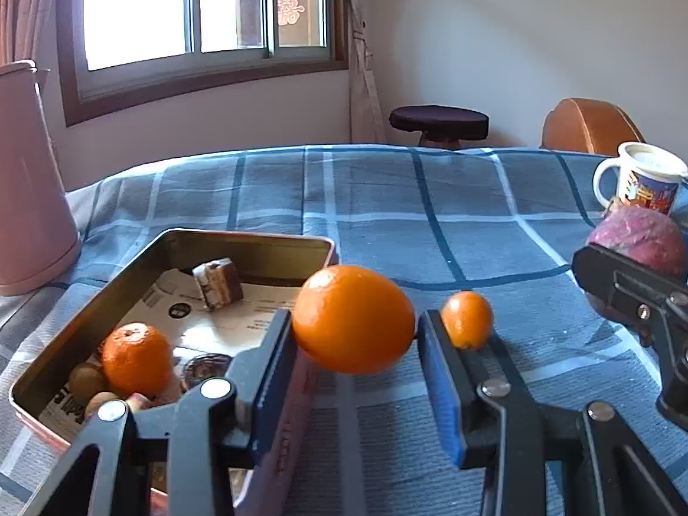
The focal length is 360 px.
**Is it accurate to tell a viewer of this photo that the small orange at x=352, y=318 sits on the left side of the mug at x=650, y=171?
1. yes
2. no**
1

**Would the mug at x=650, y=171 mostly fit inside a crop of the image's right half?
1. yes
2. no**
1

